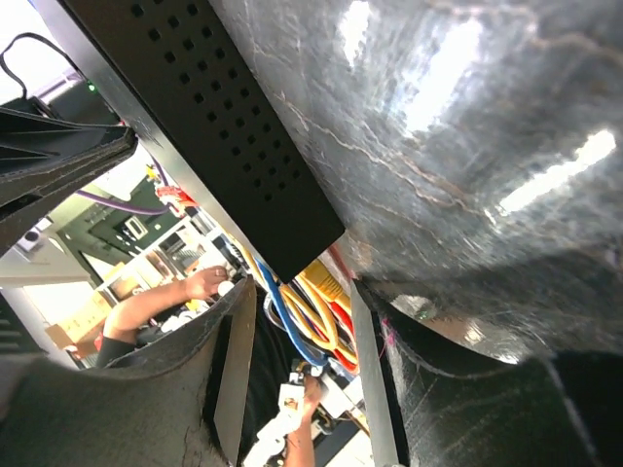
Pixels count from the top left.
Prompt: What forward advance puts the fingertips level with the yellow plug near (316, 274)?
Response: 1.6 centimetres

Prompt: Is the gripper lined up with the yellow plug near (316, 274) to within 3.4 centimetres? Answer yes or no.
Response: yes

